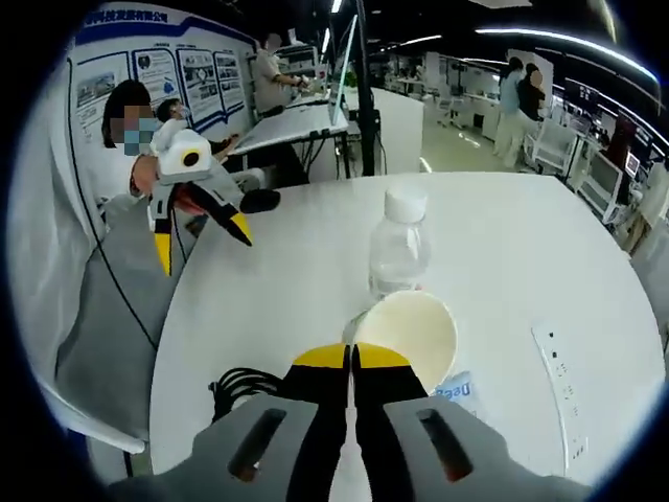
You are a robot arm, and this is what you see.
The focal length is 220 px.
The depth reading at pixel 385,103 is 159 cm.
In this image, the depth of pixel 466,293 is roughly 28 cm.
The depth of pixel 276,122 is 53 cm.
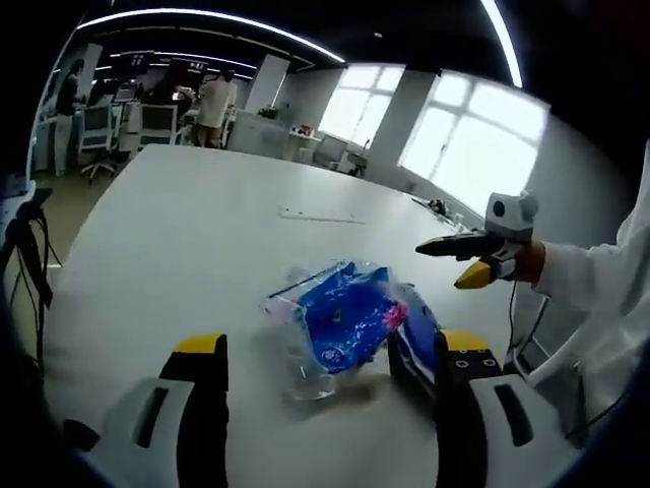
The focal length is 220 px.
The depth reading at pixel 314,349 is 16 cm.
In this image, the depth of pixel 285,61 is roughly 413 cm.
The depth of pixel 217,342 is 9 cm.
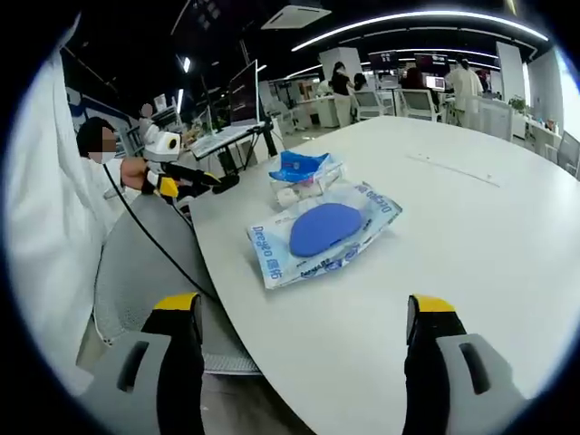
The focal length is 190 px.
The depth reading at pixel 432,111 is 170 cm.
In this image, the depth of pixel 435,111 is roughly 177 cm.
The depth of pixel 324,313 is 20 cm.
